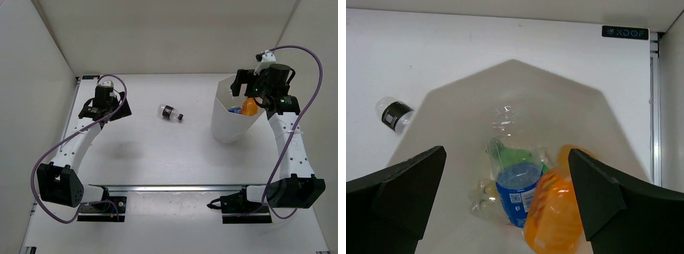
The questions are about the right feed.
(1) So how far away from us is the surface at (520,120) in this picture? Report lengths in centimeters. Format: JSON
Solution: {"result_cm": 47.9}
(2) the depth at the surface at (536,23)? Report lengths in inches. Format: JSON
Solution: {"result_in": 21.2}
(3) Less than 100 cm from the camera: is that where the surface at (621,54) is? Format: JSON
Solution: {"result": true}
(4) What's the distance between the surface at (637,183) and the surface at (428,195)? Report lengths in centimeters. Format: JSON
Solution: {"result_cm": 11.0}
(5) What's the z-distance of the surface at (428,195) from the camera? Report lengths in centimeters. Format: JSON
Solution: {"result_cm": 12.2}
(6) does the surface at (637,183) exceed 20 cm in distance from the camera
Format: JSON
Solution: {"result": false}
